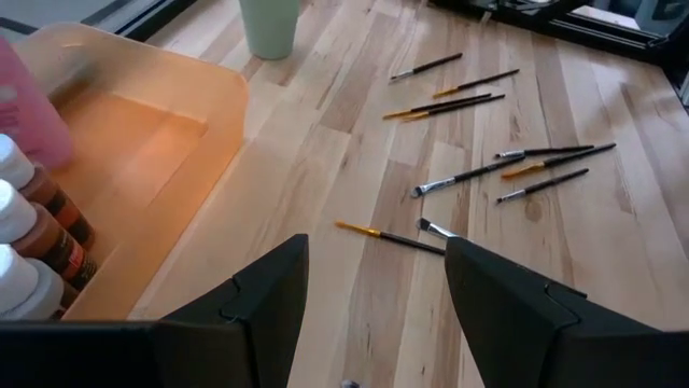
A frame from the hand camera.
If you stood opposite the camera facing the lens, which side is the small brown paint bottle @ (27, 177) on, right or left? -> right
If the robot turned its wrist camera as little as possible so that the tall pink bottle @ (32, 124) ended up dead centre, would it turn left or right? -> left
